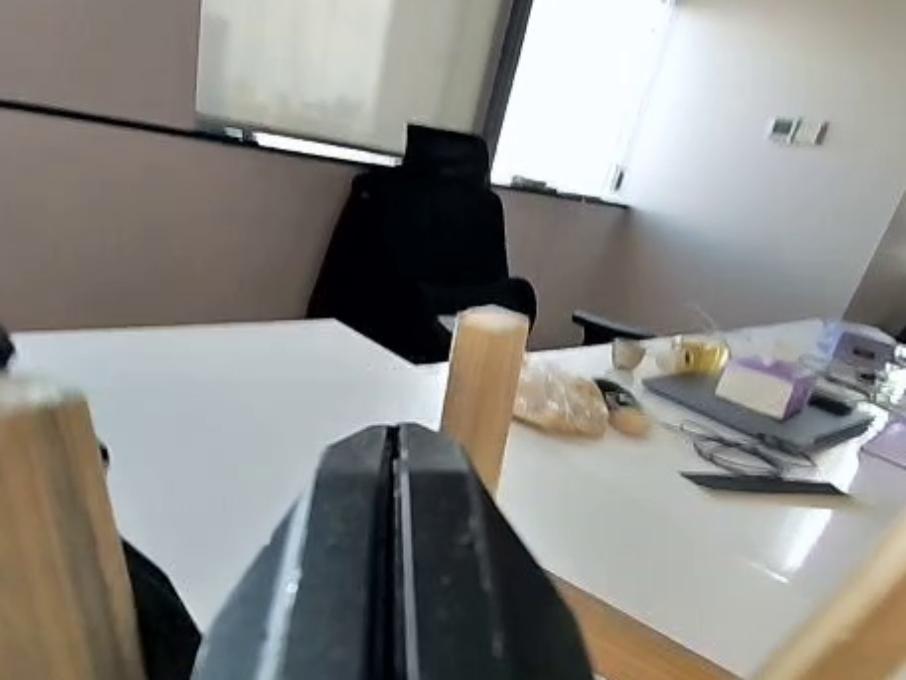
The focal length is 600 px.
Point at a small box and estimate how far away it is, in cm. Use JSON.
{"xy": [775, 388], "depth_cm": 85.0}
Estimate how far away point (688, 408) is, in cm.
86.8
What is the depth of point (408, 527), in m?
0.068
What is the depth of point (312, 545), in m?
0.067
